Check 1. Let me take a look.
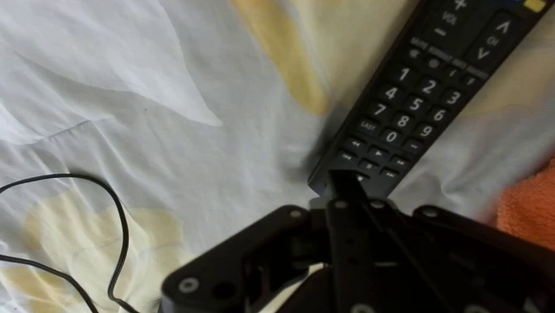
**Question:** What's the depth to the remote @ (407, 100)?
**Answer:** 164 millimetres

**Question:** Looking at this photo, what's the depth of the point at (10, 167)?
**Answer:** 258 millimetres

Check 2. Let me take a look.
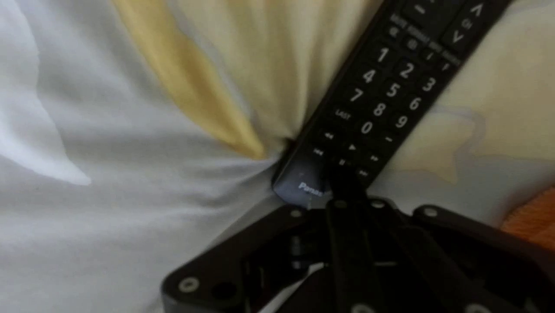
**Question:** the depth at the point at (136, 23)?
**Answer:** 131 millimetres

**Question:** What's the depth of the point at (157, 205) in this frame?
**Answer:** 142 millimetres

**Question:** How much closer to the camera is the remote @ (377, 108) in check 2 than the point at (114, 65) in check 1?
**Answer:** 58 millimetres

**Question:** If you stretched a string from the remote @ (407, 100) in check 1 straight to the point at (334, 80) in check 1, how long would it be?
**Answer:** 40 millimetres

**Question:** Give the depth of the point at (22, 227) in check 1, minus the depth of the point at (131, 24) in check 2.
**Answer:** 168 millimetres

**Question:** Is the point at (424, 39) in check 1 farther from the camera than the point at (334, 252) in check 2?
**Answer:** yes

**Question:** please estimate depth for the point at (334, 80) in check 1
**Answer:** 178 millimetres

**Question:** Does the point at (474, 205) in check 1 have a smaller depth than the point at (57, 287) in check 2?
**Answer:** no

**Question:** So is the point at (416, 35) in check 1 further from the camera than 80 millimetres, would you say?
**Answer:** yes

